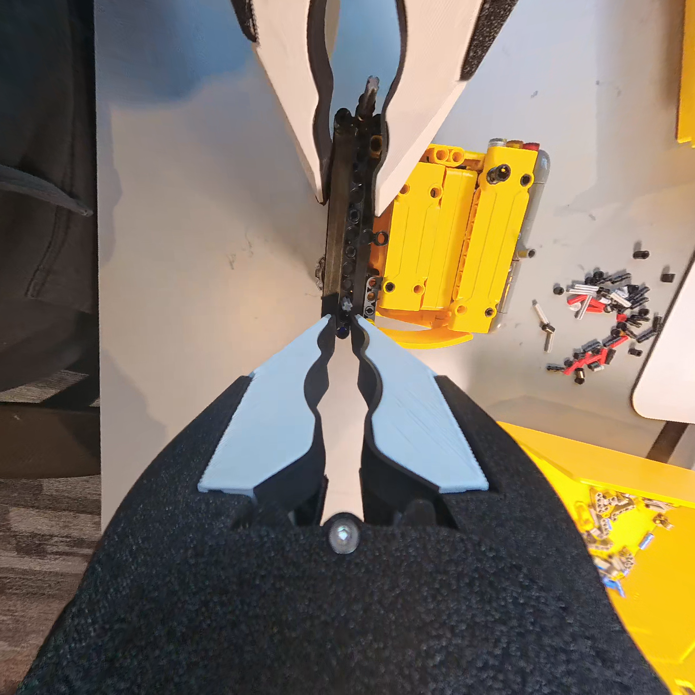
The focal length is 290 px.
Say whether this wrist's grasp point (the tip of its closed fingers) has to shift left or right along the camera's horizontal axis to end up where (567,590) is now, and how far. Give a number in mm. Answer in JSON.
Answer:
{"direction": "right", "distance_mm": 37}

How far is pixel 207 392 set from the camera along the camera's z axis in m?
0.276

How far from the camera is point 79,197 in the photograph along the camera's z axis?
0.702ft

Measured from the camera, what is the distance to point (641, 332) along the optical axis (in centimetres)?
29.0

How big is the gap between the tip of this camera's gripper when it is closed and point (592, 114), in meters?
0.273

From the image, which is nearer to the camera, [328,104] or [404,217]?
[328,104]

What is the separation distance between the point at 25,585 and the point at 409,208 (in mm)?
1986

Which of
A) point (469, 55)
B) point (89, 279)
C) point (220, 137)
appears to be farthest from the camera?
point (89, 279)

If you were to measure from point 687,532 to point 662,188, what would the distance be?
1.243ft

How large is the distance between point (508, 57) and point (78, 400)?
58.2 centimetres

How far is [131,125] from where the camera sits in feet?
0.701

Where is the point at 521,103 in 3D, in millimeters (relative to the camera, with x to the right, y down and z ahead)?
(136, -191, 228)

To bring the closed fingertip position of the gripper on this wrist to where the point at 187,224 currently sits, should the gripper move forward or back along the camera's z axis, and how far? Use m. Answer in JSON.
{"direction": "forward", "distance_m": 0.082}

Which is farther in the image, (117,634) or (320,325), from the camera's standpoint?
(320,325)

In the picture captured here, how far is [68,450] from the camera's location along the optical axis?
1.130ft

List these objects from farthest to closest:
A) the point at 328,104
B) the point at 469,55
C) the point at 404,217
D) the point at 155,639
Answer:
the point at 404,217 > the point at 328,104 > the point at 469,55 > the point at 155,639

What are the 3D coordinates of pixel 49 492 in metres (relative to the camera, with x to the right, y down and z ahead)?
(-1.110, 0.540, 1.084)

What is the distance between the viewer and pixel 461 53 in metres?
0.089

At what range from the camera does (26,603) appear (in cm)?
120.7

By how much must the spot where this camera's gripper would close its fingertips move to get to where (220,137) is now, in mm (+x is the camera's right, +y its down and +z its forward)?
(-96, -144, 67)

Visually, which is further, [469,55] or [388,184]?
[388,184]

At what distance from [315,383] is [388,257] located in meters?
0.084

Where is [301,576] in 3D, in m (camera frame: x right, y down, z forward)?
(-0.007, 0.036, 0.047)

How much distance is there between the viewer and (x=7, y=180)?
0.533ft

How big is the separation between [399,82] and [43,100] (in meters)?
0.227

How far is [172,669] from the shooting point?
3.8 cm

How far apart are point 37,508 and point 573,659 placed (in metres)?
1.694
